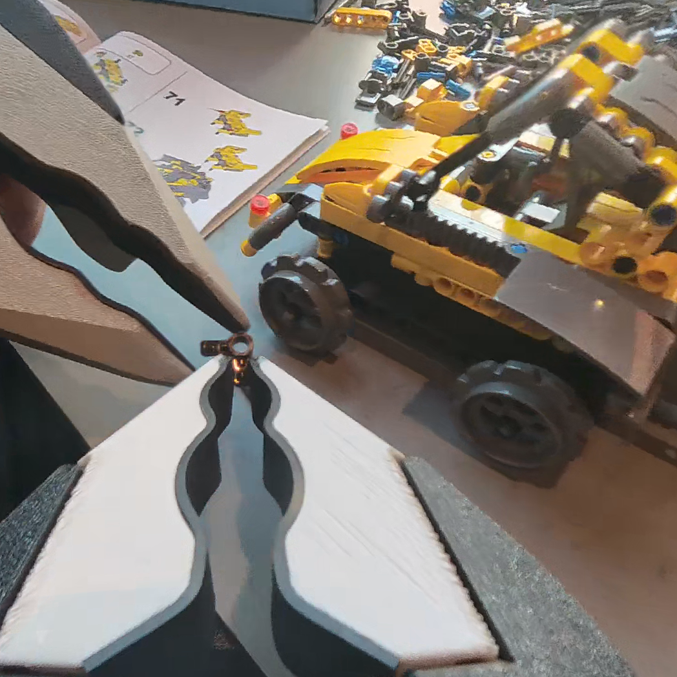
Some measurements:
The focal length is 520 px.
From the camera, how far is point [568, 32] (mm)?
About 375 millimetres
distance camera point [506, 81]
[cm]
About 22 centimetres
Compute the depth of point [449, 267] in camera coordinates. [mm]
About 179 millimetres
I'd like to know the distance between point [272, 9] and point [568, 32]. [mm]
About 191 millimetres
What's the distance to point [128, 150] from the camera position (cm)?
About 14 centimetres
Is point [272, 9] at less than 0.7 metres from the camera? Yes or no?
Yes
